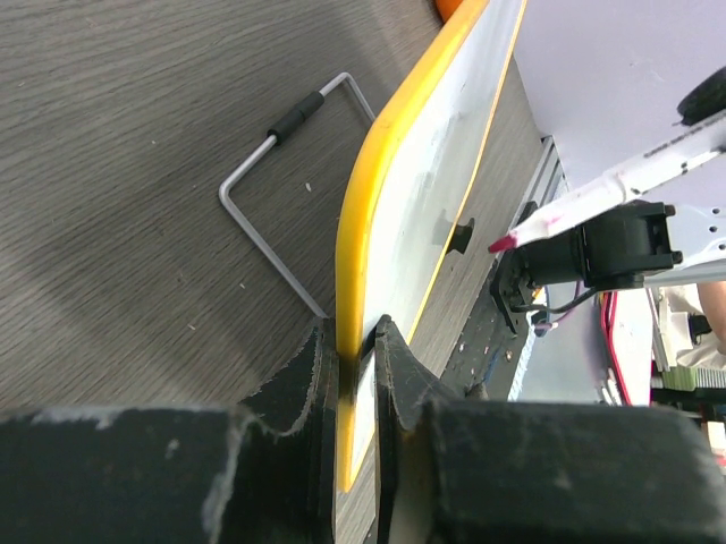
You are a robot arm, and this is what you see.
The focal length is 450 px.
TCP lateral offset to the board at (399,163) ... right: 1 cm
